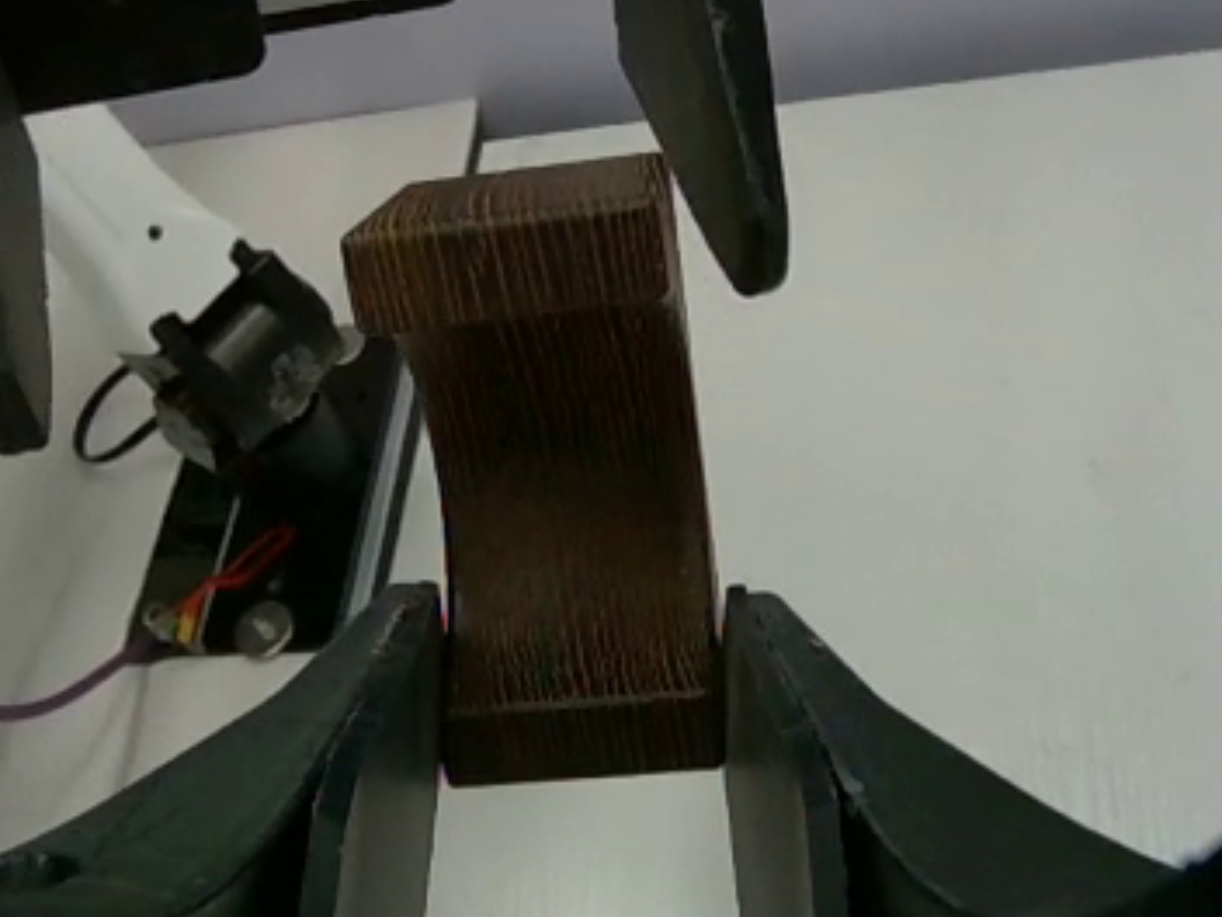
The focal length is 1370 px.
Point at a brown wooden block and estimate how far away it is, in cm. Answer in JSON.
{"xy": [529, 283], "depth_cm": 12.7}
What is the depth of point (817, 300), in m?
0.696
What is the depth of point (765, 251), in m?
0.163
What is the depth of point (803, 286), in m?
0.705
